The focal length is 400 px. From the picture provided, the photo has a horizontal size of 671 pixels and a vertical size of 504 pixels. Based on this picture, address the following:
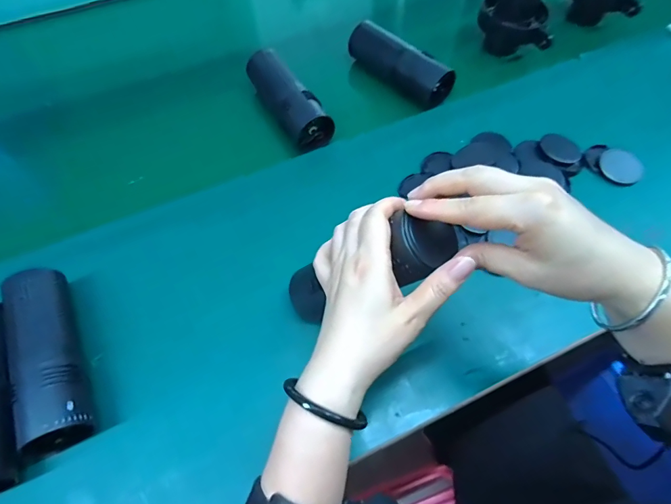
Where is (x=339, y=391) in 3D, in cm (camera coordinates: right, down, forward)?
(0.3, 8.8, 25.6)

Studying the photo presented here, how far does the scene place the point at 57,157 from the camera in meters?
1.57

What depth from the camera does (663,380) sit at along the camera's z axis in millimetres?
260

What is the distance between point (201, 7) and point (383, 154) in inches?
61.75

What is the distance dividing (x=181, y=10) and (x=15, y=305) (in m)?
1.63

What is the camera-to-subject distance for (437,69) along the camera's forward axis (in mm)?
539

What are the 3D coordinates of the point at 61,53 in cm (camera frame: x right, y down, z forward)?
(-100.9, -73.2, 149.1)

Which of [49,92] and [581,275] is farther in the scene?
[49,92]

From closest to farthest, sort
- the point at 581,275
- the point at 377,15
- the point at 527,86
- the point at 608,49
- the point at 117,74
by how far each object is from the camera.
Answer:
the point at 581,275
the point at 608,49
the point at 527,86
the point at 117,74
the point at 377,15

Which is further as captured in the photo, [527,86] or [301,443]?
[527,86]

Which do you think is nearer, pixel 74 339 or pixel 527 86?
pixel 74 339

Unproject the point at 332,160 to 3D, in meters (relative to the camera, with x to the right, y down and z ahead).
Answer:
(-0.004, -0.131, 0.581)

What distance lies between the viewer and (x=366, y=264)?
265 mm

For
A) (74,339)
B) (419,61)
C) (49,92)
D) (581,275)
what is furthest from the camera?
(49,92)

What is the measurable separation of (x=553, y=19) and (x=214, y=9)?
60.52 inches

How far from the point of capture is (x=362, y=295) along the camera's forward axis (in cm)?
26.3

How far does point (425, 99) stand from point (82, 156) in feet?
5.11

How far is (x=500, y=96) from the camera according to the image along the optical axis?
85.8 cm

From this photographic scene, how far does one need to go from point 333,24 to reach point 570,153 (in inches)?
77.04

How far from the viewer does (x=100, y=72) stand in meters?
1.57

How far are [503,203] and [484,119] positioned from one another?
29.10 inches

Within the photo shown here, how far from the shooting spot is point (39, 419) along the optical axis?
330mm

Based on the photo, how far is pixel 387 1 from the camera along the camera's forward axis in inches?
77.78
